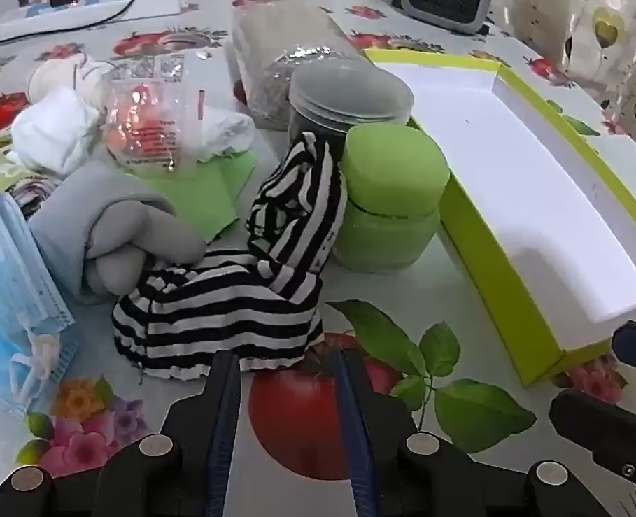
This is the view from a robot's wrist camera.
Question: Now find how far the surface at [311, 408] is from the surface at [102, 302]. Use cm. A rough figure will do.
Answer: 11 cm

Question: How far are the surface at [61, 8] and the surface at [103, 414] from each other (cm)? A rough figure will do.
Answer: 50 cm

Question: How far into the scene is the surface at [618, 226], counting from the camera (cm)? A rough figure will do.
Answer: 26 cm

